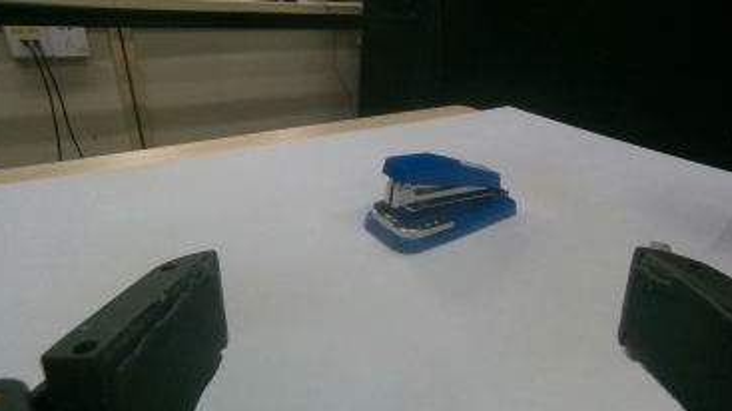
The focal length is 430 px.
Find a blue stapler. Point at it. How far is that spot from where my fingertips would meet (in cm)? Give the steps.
Where the fingertips would meet: pixel (416, 268), depth ≈ 11.4 cm
Blue stapler: pixel (445, 200), depth ≈ 33.5 cm
Ahead = object depth − fingertip depth = 33.5 − 11.4 = 22.1 cm
Right of the fingertips ≈ 4.2 cm
Down from the fingertips ≈ -3.8 cm
Total distance = √(ahead² + right² + down²) = √(22.1² + 4.2² + (-3.8)²) = 22.8 cm
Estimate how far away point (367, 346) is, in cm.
23.4
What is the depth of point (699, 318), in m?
0.072
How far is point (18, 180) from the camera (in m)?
0.406
